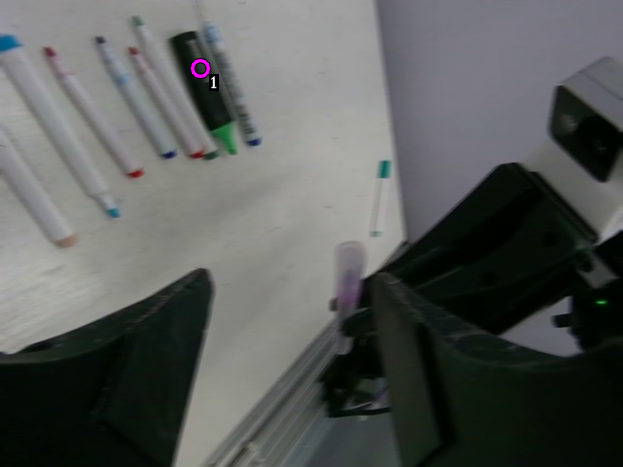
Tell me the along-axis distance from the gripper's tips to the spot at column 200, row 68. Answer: Roughly 20.6cm.
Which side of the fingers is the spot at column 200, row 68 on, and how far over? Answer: 7.7cm to the left, approximately.
